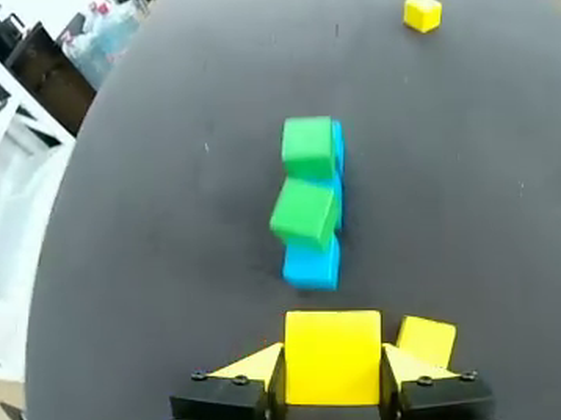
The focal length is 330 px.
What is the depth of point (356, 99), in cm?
28.7
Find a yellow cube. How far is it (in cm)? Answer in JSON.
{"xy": [332, 348], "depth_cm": 10.4}
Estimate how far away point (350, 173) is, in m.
0.26
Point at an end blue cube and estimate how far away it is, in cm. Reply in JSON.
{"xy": [307, 270], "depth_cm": 20.0}
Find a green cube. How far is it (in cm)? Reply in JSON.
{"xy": [304, 217], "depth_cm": 18.1}
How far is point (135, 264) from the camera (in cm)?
25.0
